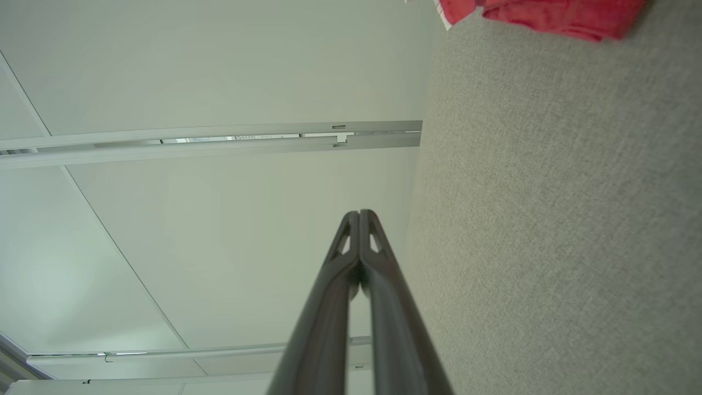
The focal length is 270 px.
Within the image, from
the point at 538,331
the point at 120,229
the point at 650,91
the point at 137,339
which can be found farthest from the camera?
the point at 137,339

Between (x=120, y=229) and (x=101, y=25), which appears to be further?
(x=120, y=229)

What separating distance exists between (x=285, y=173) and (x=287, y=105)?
18.6 centimetres

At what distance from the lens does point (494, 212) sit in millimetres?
210

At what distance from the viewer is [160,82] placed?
61.4 centimetres

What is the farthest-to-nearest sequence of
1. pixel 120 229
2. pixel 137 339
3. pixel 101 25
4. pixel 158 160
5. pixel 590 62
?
pixel 137 339, pixel 120 229, pixel 158 160, pixel 101 25, pixel 590 62

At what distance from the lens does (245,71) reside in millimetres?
622

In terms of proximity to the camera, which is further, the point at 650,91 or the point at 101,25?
the point at 101,25

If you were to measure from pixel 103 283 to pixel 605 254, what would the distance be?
51.26 inches

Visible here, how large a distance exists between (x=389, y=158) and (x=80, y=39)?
76.3cm

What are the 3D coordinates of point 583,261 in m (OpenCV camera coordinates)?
(0.121, 0.035, 0.139)

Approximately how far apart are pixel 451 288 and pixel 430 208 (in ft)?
0.336

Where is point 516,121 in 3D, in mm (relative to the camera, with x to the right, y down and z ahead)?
(112, -49, 183)

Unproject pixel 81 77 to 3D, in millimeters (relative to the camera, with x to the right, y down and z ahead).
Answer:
(-618, -267, 588)

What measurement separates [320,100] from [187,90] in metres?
0.314

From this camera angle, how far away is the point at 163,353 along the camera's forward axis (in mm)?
1163

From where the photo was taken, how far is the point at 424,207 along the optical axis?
37.8 centimetres

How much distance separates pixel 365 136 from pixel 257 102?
0.934ft

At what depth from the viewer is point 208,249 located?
0.880 meters

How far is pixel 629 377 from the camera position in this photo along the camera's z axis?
0.117 meters

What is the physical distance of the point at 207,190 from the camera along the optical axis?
2.509ft

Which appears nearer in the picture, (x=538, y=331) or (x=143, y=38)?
(x=538, y=331)

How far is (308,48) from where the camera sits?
24.04 inches
